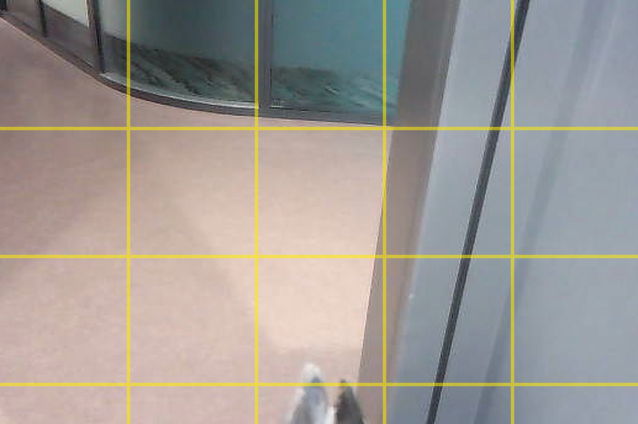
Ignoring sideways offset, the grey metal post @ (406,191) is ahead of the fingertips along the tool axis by 17.6 cm.
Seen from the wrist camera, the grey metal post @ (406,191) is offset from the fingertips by 2.0 cm to the right.
